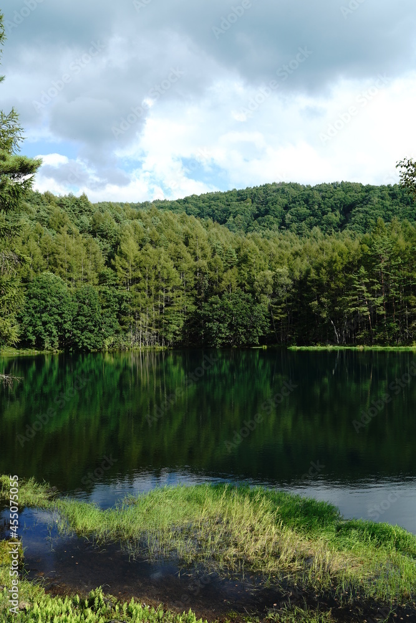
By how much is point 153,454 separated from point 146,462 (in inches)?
46.4

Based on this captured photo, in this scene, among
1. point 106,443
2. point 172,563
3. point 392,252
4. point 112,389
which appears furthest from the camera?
point 392,252

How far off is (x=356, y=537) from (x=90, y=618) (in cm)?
684

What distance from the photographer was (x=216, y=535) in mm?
11344

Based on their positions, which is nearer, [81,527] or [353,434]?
[81,527]

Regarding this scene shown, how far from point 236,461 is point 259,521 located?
7057mm

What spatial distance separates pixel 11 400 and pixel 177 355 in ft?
137

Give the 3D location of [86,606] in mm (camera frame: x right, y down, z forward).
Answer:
(-1980, 4808, 7441)

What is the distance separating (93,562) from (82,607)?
2688mm

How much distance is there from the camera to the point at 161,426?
2531cm

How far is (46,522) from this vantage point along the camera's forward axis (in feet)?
41.2

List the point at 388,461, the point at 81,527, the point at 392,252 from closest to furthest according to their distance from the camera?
1. the point at 81,527
2. the point at 388,461
3. the point at 392,252

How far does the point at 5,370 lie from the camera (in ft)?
151

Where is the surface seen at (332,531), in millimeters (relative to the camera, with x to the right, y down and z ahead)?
(3128, 5513, 11461)

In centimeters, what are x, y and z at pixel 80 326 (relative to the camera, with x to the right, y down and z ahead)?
(-2140, 256, 7650)

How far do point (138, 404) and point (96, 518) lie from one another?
788 inches

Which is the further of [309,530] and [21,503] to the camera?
[21,503]

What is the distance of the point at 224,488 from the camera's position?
575 inches

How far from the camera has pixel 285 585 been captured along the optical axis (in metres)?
9.05

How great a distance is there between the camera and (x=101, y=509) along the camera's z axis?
44.5 ft

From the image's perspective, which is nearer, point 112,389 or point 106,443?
point 106,443

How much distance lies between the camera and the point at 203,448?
21.1m

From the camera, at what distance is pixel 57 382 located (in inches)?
1642
